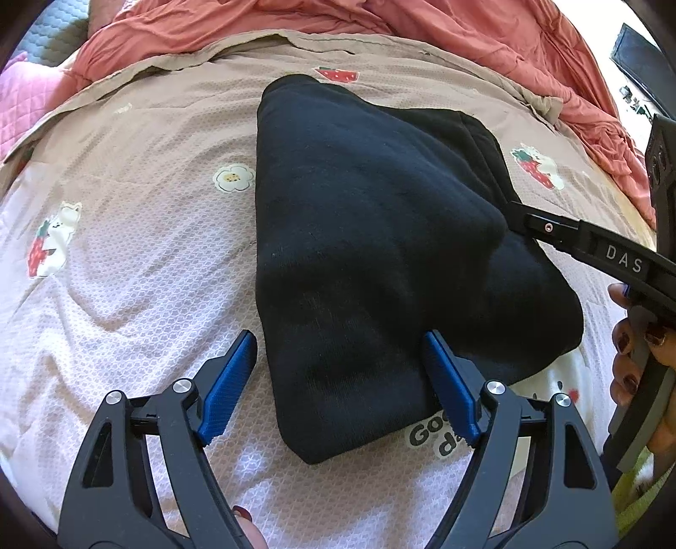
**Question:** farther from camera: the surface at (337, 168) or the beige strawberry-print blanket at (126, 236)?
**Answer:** the beige strawberry-print blanket at (126, 236)

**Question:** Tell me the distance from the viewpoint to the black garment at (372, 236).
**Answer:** 0.098 m

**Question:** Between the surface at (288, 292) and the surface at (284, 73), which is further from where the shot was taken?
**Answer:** the surface at (284, 73)

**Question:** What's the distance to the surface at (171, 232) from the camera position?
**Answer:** 0.152 m

